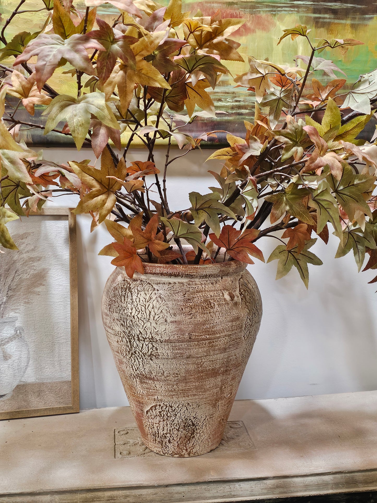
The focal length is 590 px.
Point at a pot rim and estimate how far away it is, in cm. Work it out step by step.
Location: (190, 270)
Edge pixels: (117, 268), (245, 268)
Size in pixels = 245 − 117 = 128 px
Actual size ≈ 20.2 cm
Depth = focal length × actual size ÷ size in pixels = 590 × 20.2 ÷ 128 = 93.1 cm
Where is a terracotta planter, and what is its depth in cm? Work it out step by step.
Location: (182, 348)
Edge pixels: (177, 456), (185, 266)
Size in pixels = √((185 − 177)² + (456 − 266)²) = 190 px
Actual size ≈ 30.7 cm
Depth = focal length × actual size ÷ size in pixels = 590 × 30.7 ÷ 190 = 95.3 cm
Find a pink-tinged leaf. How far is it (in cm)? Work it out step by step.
Location: (58, 52)
Edge pixels: (14, 62), (103, 48)
Size in pixels = √((103 − 14)² + (62 − 48)²) = 90 px
Actual size ≈ 11.1 cm
Depth = focal length × actual size ÷ size in pixels = 590 × 11.1 ÷ 90 = 72.8 cm
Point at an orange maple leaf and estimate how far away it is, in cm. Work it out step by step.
Location: (238, 243)
Edge pixels: (210, 234), (264, 257)
Size in pixels = √((264 − 210)² + (257 − 234)²) = 59 px
Actual size ≈ 9.4 cm
Depth = focal length × actual size ÷ size in pixels = 590 × 9.4 ÷ 59 = 94.0 cm
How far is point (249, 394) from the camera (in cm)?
132.3
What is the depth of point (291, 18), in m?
1.179
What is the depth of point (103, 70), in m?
0.733
